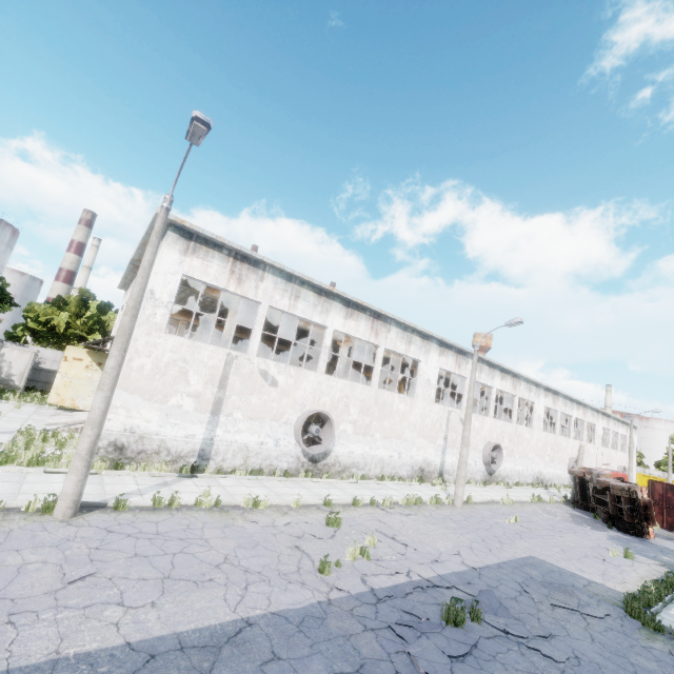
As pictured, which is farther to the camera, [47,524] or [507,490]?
[507,490]

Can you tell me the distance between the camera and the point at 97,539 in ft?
24.8

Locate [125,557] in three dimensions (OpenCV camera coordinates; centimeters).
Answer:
(-445, 465, 710)

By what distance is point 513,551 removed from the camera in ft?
41.1

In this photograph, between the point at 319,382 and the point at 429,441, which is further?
the point at 429,441

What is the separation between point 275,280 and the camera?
1686cm

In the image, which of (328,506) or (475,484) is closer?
(328,506)

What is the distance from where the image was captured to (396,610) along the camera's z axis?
7184 mm

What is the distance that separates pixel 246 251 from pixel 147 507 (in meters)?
10.7

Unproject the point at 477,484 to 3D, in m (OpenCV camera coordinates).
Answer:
(10.83, 11.40, 25.97)

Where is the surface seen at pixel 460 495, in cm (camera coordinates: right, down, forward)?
(653, 836, 1778)

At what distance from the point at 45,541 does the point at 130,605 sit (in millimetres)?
2939

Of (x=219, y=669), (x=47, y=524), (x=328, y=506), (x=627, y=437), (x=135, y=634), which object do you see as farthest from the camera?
(x=627, y=437)

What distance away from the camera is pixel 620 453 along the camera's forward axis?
49.4 metres

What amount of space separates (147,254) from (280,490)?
10433 mm

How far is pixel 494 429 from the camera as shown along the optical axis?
28.7 m

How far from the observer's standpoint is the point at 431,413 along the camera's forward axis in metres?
23.8

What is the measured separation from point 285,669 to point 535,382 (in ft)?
115

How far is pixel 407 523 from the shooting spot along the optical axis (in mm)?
13219

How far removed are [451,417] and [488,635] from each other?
748 inches

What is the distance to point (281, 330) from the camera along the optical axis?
110 feet

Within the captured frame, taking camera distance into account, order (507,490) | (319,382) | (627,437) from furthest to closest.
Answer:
(627,437) > (507,490) > (319,382)

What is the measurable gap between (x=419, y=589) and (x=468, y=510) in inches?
426
